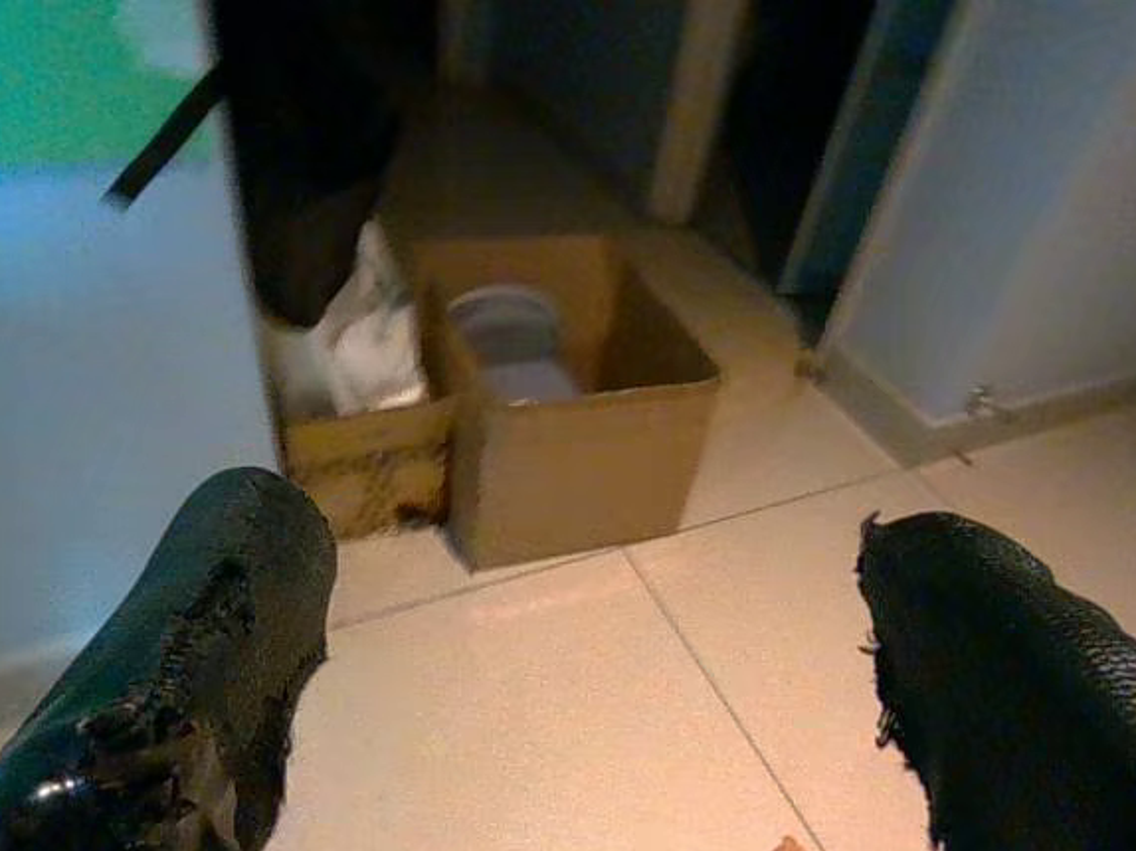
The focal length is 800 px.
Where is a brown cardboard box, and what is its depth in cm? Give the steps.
Position in the image: (586, 473)
Endpoints: (457, 404), (716, 368)
Size in the image = √((716 − 457)² + (404 − 368)²) = 261 px
True size ≈ 31.0 cm
Depth = focal length × true size / size in the image = 800 × 31.0 / 261 = 95.0 cm
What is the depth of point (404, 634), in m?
0.963
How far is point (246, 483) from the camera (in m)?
0.096
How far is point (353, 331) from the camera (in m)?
0.911
